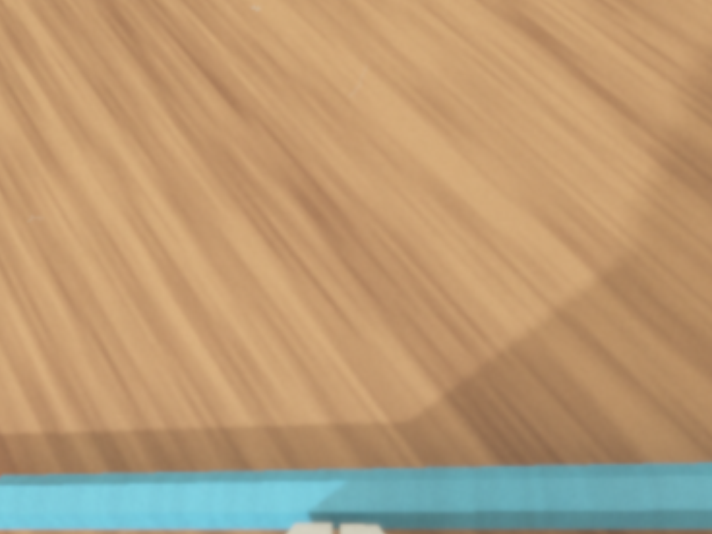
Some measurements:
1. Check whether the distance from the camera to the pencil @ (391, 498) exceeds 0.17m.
No
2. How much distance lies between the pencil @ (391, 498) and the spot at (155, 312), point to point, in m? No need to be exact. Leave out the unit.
0.05
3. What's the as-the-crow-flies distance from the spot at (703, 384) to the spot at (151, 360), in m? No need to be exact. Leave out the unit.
0.08
